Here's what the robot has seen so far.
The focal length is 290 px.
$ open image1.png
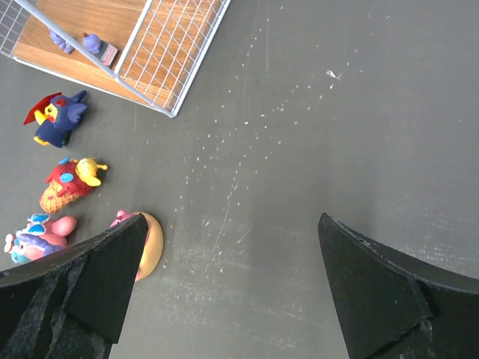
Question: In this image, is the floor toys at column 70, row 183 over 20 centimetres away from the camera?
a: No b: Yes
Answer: b

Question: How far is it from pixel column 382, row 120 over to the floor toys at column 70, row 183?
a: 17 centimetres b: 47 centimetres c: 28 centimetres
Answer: c

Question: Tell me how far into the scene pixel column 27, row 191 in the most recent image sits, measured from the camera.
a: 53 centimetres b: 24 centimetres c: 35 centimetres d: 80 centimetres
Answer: c

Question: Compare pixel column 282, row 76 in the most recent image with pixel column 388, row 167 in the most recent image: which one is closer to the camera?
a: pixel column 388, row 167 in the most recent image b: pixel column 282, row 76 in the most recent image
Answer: a

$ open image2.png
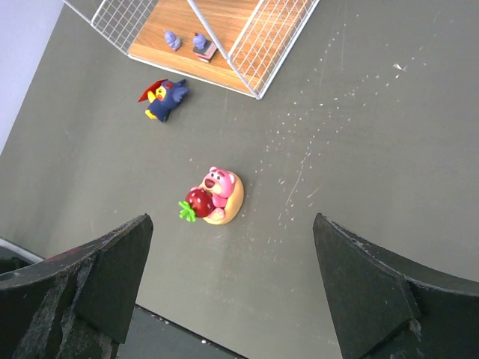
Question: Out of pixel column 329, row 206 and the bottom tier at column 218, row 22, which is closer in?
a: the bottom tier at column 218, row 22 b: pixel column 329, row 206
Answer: b

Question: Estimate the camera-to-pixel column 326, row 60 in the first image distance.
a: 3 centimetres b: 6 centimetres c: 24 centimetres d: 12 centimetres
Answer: c

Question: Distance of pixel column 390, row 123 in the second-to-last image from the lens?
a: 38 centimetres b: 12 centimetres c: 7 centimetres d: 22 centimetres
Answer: d

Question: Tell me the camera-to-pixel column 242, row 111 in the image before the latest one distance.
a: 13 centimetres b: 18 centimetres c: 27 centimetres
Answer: c

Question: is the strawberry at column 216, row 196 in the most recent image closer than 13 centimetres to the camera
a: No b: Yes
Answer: a

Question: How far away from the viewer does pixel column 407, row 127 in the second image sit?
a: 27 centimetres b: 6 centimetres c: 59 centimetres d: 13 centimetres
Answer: a

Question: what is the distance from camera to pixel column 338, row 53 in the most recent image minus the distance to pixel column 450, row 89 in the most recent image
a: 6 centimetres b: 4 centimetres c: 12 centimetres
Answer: a

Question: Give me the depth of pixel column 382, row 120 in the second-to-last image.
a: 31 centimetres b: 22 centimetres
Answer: b

